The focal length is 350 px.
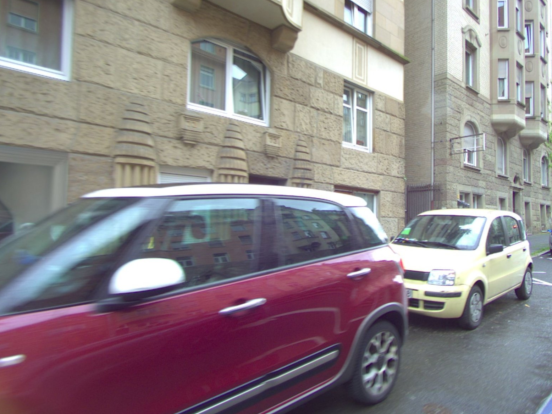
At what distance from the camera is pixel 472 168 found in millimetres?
14206

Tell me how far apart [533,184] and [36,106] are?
22560 mm

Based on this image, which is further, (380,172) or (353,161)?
(380,172)

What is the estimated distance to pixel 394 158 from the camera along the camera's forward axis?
35.3ft

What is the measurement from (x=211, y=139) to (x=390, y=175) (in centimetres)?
602

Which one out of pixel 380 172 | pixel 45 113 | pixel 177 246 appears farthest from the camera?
pixel 380 172

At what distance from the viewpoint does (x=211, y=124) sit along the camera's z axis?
694 centimetres

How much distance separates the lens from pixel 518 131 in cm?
1667

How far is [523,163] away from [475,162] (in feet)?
18.2

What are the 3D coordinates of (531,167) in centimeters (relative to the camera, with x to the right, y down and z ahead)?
(1459, -216, 1940)

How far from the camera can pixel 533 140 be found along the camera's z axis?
716 inches

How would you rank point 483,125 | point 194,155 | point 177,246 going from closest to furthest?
point 177,246 → point 194,155 → point 483,125

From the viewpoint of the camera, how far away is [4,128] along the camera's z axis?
4.99 meters

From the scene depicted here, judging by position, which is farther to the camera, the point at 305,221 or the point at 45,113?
the point at 45,113

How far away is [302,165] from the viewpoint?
8206 millimetres

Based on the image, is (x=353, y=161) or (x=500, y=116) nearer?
(x=353, y=161)

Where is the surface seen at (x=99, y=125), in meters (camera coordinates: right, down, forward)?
(-2.80, -1.25, 5.74)

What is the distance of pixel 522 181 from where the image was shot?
59.1 feet

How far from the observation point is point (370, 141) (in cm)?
1028

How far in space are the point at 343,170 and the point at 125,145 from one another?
5.48 m

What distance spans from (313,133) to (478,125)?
397 inches

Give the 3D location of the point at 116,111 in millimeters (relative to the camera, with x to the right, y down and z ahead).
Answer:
(-2588, -1503, 5859)

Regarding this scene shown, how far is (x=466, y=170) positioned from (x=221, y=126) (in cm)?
1120
